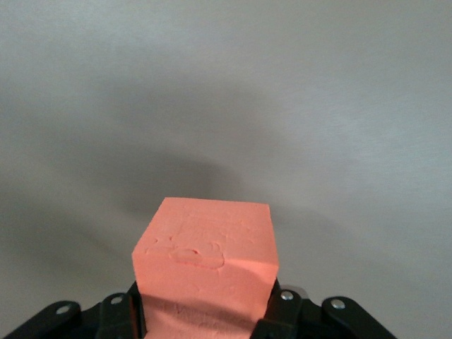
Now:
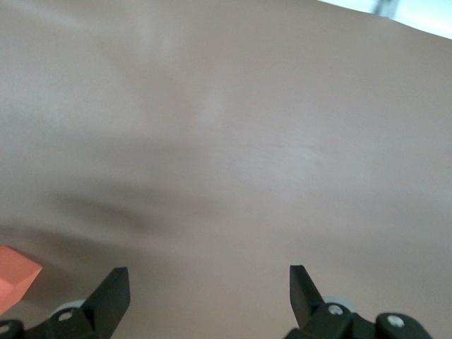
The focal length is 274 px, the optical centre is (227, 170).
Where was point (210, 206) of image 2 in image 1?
[385, 170]
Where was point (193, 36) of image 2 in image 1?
out of view
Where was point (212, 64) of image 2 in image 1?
out of view
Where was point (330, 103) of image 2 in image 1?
out of view
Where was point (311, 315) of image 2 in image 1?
on the gripper
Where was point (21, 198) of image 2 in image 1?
[87, 79]
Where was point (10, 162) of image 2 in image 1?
[82, 13]
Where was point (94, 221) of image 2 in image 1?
[185, 143]
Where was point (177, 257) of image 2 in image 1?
[299, 237]
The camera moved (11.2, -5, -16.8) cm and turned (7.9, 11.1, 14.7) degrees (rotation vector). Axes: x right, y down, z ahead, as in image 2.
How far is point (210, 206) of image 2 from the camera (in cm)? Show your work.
Same point in image 1: (385, 170)
Lens distortion: small
Without the rotation = (385, 170) rotated by (-7.9, -11.1, -14.7) degrees = (321, 176)
Shift in x = 321 - 210 = 111 px
Pixels from centre = 321 - 227 = 94 px
Depth = (focal length * move right - pixels from centre * move ahead) / shift = (274 * 11.2 - 94 * (-16.8)) / 111 = (3068.8 - (-1579.2)) / 111 = 4648 / 111 = 41.9 cm
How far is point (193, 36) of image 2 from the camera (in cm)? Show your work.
Same point in image 1: out of view, so can't triangulate
Depth ~ 39.3 cm
